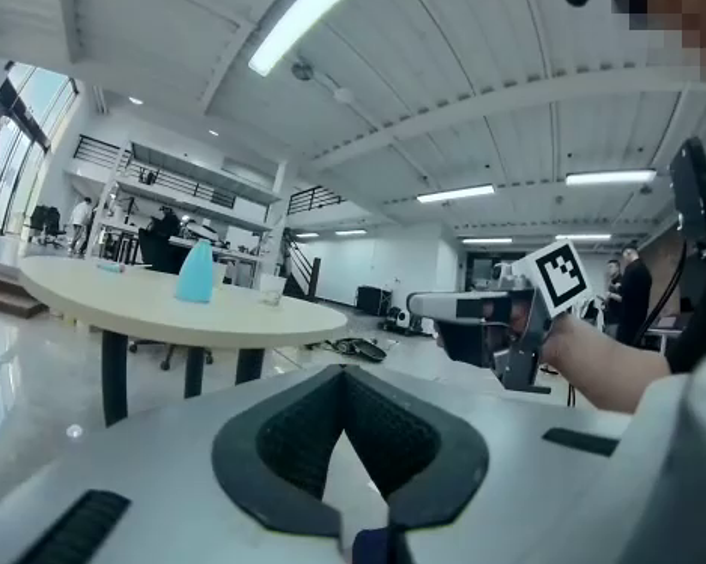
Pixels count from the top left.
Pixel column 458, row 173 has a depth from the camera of 3.18 meters.
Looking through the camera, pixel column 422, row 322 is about 5.26 meters away.
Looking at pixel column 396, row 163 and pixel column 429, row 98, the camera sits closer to pixel column 429, row 98.
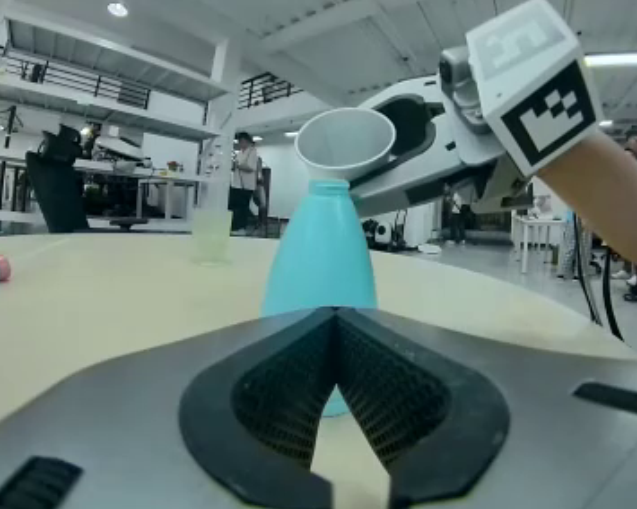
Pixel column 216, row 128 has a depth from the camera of 2.34 meters.
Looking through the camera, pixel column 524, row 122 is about 0.11 meters away.
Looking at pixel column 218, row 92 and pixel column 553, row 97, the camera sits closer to pixel column 553, row 97.
